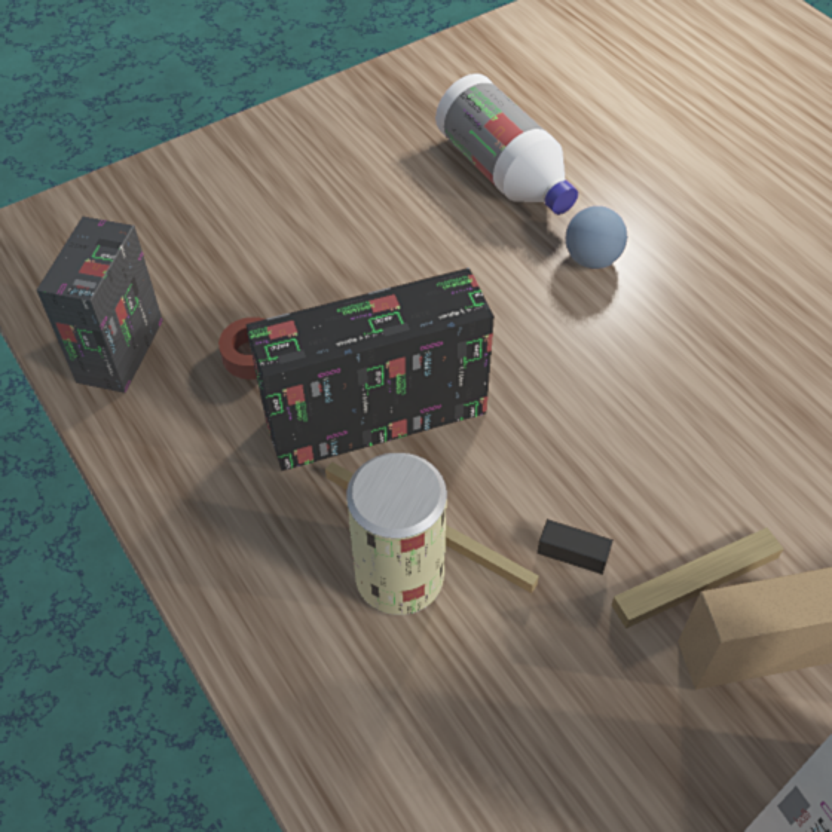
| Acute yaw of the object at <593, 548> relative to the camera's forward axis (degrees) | 69 |
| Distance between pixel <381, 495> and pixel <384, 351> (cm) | 12.7 |
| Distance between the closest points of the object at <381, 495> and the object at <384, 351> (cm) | 8.7 |
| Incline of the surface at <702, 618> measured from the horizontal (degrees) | 90 |
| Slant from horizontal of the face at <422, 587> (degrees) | 90 |
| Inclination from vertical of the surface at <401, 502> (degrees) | 90 |
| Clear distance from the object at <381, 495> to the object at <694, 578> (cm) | 12.5 |
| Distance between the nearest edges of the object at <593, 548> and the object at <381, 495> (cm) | 7.3 |
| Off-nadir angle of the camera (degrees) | 36 |
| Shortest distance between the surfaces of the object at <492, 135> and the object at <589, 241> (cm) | 1.9 |
